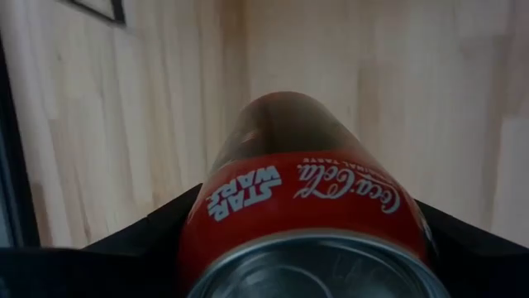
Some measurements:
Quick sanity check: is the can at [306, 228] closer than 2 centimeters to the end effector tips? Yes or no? No.
